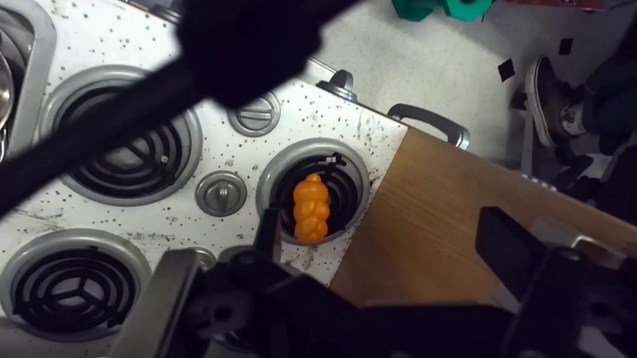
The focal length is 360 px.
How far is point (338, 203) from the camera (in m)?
0.42
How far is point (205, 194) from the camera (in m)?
0.38
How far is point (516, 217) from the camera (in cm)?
29.0
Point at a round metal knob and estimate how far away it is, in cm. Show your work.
Pixel: (222, 190)
Endpoints: (195, 193), (246, 193)
Apparent size = 246 − 195 = 51 px
Actual size ≈ 5.2 cm
Distance = focal length × actual size ÷ apparent size = 360 × 5.2 ÷ 51 = 36.7 cm
